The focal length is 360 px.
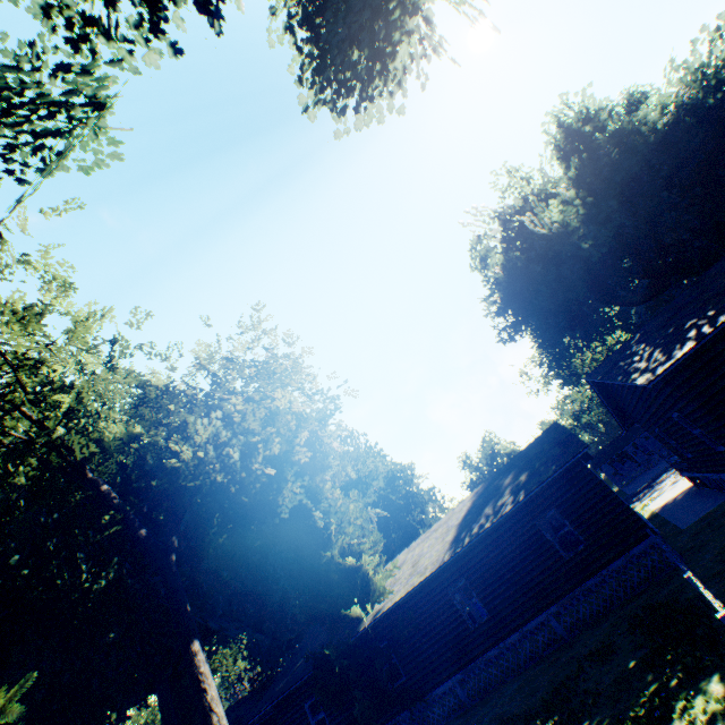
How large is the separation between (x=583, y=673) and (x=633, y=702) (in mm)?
3322

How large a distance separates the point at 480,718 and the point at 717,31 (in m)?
35.7

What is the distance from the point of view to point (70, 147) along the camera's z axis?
10789 millimetres

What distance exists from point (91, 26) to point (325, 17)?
20.8ft

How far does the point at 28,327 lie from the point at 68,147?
18.6ft

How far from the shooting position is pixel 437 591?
16.3 meters

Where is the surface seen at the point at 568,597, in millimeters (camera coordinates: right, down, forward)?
(7812, 8931, 13773)

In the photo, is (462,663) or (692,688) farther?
(462,663)

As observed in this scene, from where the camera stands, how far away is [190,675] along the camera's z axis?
1041 cm

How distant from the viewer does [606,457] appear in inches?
2505

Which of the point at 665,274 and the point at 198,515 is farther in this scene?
the point at 665,274

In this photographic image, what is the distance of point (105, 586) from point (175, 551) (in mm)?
4325

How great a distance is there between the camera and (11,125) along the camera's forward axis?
1024 cm

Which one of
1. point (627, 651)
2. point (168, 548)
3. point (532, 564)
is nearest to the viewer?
point (627, 651)

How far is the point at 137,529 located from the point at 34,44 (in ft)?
51.1

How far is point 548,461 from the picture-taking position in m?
15.4

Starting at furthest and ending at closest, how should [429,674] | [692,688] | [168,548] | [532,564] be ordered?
[429,674] > [532,564] > [168,548] > [692,688]

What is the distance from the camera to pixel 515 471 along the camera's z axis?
1792 centimetres

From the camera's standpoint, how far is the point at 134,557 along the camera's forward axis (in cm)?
1664

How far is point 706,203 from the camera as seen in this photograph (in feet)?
65.6

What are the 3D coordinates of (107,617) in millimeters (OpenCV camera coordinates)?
(-10141, 10141, 14391)

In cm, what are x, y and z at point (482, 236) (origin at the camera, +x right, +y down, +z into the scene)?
(1165, -1232, 3534)

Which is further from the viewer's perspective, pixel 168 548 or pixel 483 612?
pixel 483 612
